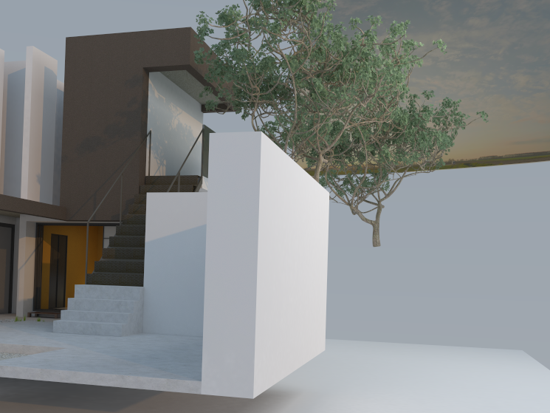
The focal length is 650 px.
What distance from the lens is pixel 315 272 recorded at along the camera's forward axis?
8766 millimetres

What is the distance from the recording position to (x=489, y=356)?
50.5 ft

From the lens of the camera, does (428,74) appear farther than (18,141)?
Yes

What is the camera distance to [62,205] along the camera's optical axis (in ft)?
43.0

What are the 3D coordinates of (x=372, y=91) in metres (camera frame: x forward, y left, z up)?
(11.30, -1.63, 1.92)

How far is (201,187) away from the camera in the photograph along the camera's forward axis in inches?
511

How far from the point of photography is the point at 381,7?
24246 millimetres

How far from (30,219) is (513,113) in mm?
15269

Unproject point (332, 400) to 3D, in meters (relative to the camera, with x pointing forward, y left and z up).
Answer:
(9.02, -0.81, -2.72)

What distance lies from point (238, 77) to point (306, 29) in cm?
149

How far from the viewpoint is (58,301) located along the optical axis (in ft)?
48.6

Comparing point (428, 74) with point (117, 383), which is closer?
point (117, 383)

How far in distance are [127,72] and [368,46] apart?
504cm

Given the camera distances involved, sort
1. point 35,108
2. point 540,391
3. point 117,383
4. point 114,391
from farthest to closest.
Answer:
1. point 35,108
2. point 540,391
3. point 114,391
4. point 117,383

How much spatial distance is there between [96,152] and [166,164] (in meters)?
1.67

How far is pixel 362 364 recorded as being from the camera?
13.0 metres

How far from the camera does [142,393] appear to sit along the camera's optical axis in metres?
8.98

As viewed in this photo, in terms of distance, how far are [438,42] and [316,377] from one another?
6046mm

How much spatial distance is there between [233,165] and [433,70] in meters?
18.6

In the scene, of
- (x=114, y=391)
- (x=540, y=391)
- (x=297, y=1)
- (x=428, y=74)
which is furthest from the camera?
(x=428, y=74)

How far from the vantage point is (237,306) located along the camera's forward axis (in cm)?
573

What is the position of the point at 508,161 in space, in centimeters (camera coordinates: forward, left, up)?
(2136, -738, 140)
